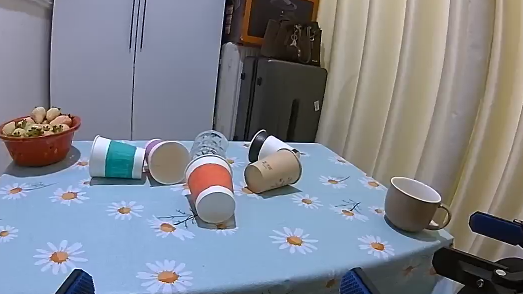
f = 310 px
If the orange-sleeved cup seen at (207, 175) is handed over to where the beige mug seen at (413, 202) sits, which way does it travel in the image, right or left? right
If you numbered the brown paper cup seen at (277, 171) and the beige mug from right to left, which would get number 1: the brown paper cup seen at (277, 171) or the beige mug? the beige mug
